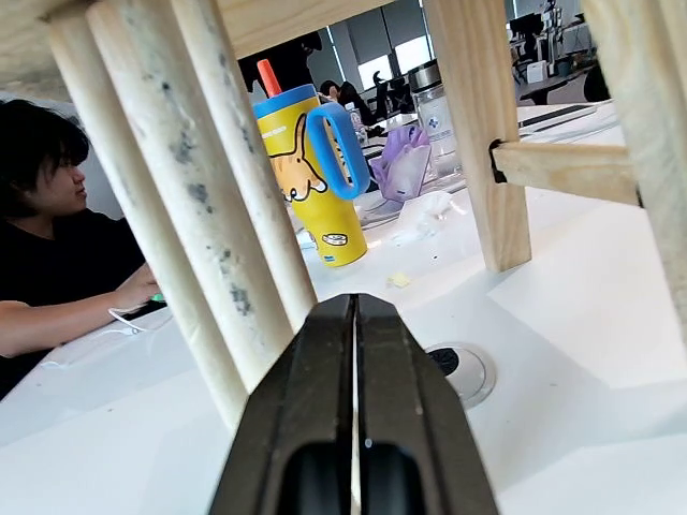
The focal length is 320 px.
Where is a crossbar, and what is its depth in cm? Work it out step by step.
Position in the image: (558, 170)
Endpoints: (562, 192), (570, 144)
Size in the image = √((570 − 562)² + (192 − 144)²) = 49 px
Physical size ≈ 2.3 cm
Depth = focal length × physical size ÷ size in the image = 320 × 2.3 ÷ 49 = 15.0 cm
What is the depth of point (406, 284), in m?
0.337
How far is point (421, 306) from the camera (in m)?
0.295
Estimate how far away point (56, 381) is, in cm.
46.0
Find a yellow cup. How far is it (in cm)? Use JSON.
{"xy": [312, 172], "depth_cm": 38.3}
